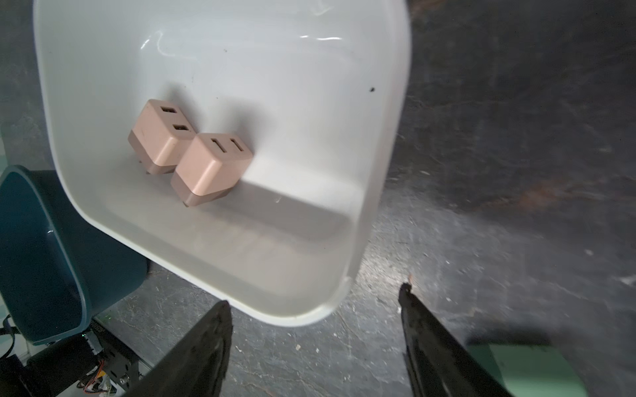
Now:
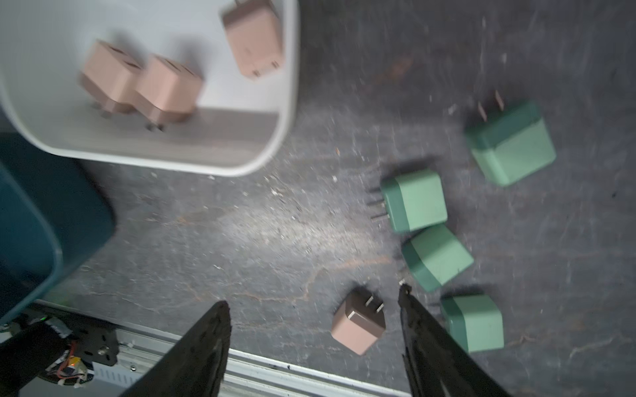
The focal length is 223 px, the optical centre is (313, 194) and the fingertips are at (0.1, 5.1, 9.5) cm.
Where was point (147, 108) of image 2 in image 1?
[183, 188]
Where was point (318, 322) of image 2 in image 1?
out of view
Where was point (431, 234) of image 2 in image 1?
out of view
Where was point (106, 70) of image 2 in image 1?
[152, 133]
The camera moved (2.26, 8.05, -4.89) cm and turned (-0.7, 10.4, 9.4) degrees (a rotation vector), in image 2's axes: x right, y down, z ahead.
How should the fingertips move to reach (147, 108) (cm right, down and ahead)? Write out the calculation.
Same point in image 1: (183, 188)
Lens distortion: small
With the camera's turn undone = (183, 188) rotated by (0.7, -10.4, -9.4) degrees = (122, 212)
Shift in y = 212 - 108 = 104 px
Pixels from centre = 212 - 194 = 18 px
Depth = (focal length * move down - pixels from centre * move ahead) / shift = (223 * 8.05 - 18 * (-4.89)) / 104 = (1795.15 - (-88.02)) / 104 = 1883.17 / 104 = 18.1 cm
Right of the camera: about -13.4 cm
Down from the camera: about -6.5 cm
From the fingertips = (right, down, depth) - fingertips = (-13.4, -6.5, 18.1) - (0.1, 5.1, 9.5) = (-13.5, -11.6, 8.6) cm
Between the fingers? no
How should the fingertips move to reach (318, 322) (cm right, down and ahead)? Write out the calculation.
Same point in image 1: out of view, so can't triangulate
Depth: about 26.4 cm
Right of the camera: about 0.6 cm
Down from the camera: about 14.2 cm
From the fingertips = (right, down, depth) - fingertips = (0.6, 14.2, 26.4) - (0.1, 5.1, 9.5) = (0.5, 9.1, 16.9) cm
Between the fingers? no
